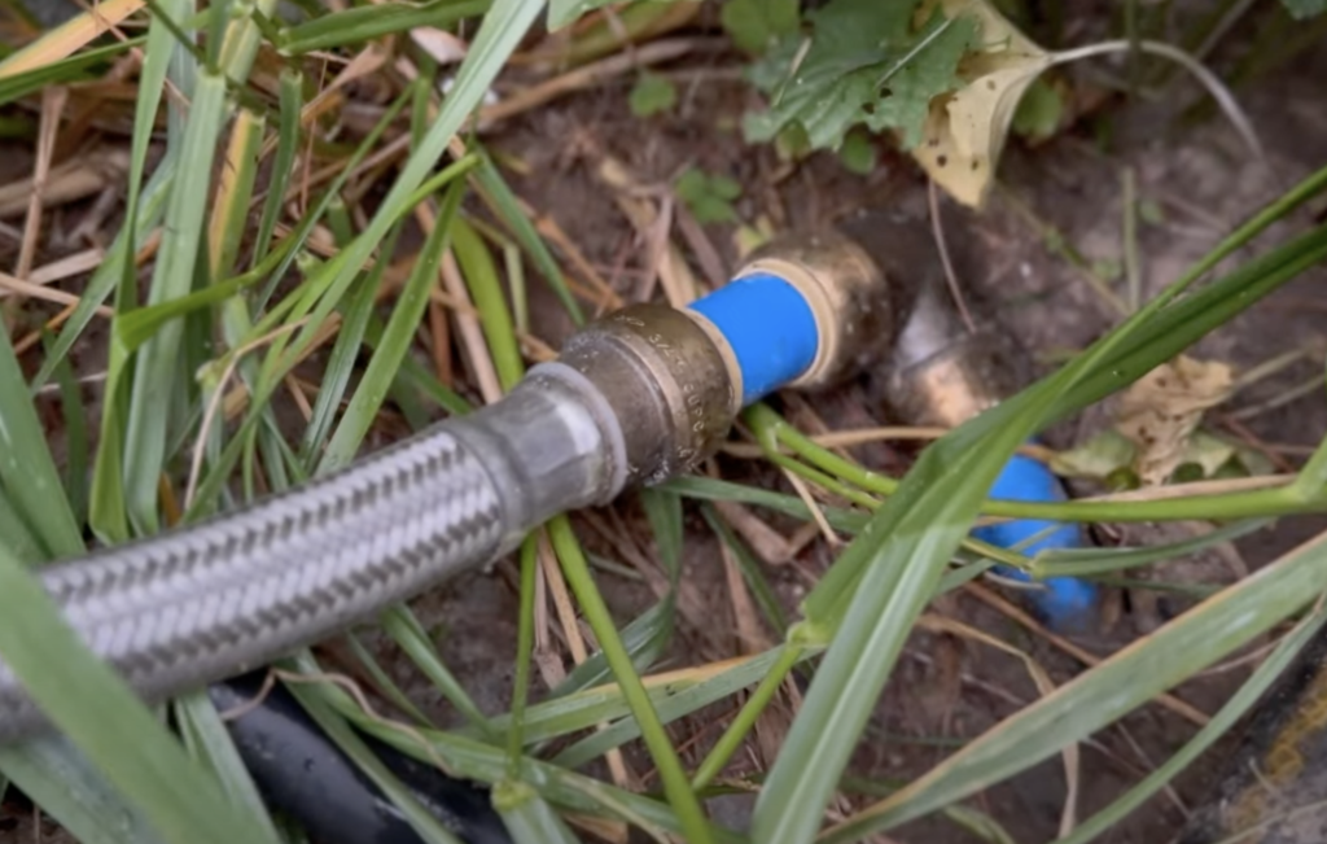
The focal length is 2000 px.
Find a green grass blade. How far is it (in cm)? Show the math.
Position in the image: (169, 287)
Endpoints: (132, 521), (209, 71)
Span in the image = √((209 − 132)² + (521 − 71)²) = 457 px
Physical span ≈ 8.1 cm
Depth = focal length × physical span ÷ span in the image = 2000 × 8.1 ÷ 457 = 35.4 cm
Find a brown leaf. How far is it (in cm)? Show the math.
Position in the image: (1169, 411)
Endpoints: (1134, 467), (1207, 361)
Span in the image = √((1207 − 1134)² + (467 − 361)²) = 129 px
Physical span ≈ 2.7 cm
Depth = focal length × physical span ÷ span in the image = 2000 × 2.7 ÷ 129 = 41.9 cm
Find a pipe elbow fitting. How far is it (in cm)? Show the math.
Position in the image: (833, 301)
Endpoints: (796, 235), (871, 367)
Span in the image = √((871 − 796)² + (367 − 235)²) = 152 px
Physical span ≈ 3.2 cm
Depth = focal length × physical span ÷ span in the image = 2000 × 3.2 ÷ 152 = 42.1 cm
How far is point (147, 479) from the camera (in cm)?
35.8
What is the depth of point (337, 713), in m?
0.36
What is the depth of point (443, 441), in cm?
35.6
